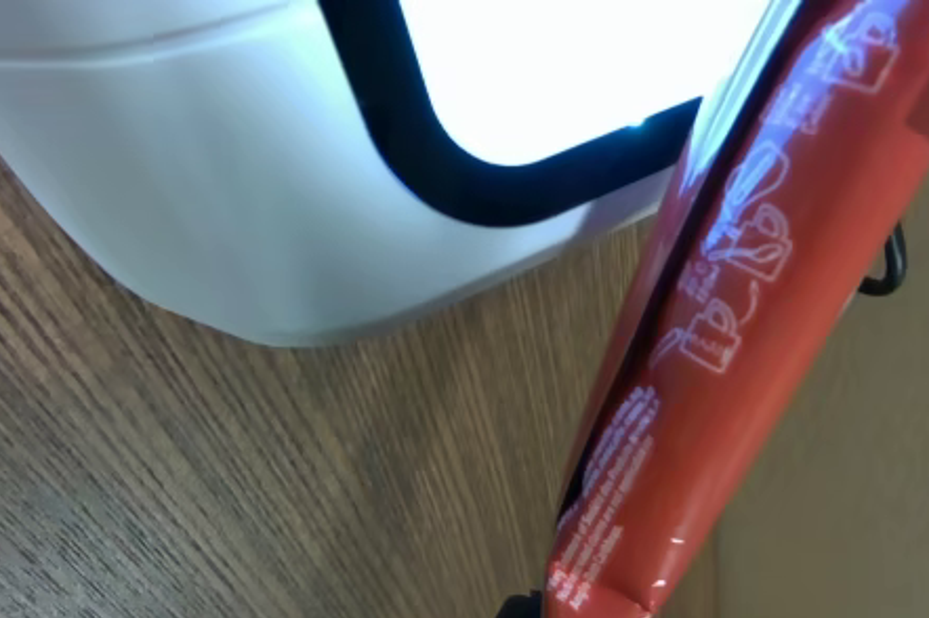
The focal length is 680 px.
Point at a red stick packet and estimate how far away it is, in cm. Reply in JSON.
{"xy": [824, 125], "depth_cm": 5.4}
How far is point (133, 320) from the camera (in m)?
0.12
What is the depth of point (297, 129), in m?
0.06
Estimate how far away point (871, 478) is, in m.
0.25
